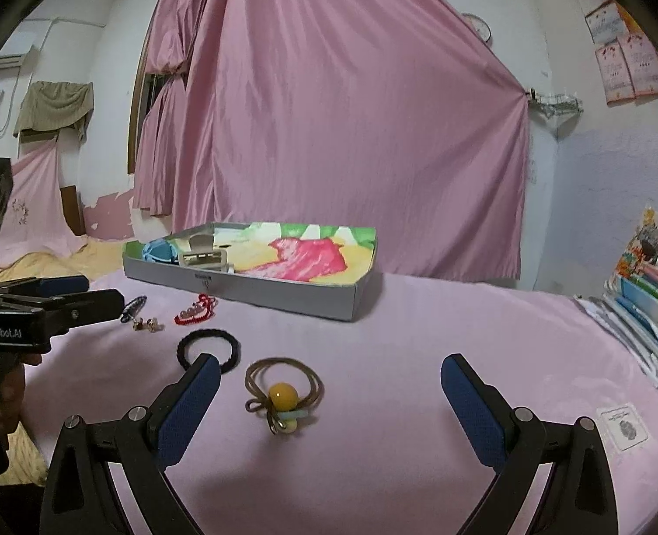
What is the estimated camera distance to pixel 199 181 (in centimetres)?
104.1

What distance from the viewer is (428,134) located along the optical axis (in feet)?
3.115

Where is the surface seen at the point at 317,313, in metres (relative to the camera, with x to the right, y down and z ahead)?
(-0.011, 0.044, 0.254)

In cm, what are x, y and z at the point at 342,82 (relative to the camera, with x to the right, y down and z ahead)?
(5.8, -79.1, 95.0)

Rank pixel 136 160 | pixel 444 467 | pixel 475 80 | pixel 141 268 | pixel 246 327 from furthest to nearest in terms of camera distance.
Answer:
1. pixel 136 160
2. pixel 475 80
3. pixel 141 268
4. pixel 246 327
5. pixel 444 467

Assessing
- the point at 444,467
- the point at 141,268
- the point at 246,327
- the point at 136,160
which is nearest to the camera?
the point at 444,467

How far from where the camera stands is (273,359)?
193 mm

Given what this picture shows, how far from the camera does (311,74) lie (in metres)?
0.954

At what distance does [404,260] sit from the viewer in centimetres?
107.2

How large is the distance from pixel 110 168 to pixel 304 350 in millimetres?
2259

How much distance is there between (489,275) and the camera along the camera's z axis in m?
1.061

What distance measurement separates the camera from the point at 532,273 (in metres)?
1.099

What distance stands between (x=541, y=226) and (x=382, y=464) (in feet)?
4.636

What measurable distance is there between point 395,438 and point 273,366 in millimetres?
102

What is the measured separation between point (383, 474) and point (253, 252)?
38.9 centimetres

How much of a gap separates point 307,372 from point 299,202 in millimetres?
972

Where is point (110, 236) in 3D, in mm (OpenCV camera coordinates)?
(-1785, -284, 1651)

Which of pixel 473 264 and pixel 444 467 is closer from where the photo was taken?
pixel 444 467

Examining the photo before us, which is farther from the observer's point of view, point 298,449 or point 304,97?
point 304,97

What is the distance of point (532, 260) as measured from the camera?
1082mm

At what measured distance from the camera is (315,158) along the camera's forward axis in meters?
1.042

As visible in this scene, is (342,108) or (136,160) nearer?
(342,108)

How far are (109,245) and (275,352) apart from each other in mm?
2091
